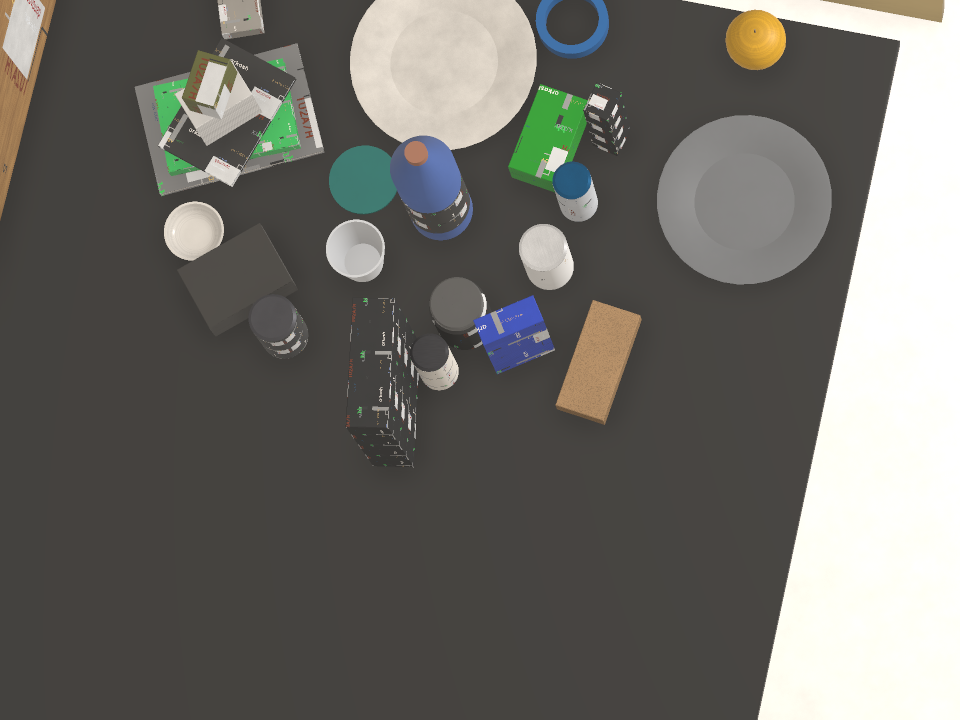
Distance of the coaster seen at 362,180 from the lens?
5.44 meters
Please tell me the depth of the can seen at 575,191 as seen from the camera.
5.27 meters
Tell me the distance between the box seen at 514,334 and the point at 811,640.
1.20 meters
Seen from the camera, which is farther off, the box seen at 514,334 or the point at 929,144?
the point at 929,144
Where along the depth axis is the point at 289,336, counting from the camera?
5.30 meters
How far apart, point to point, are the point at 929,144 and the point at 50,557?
1.75 meters
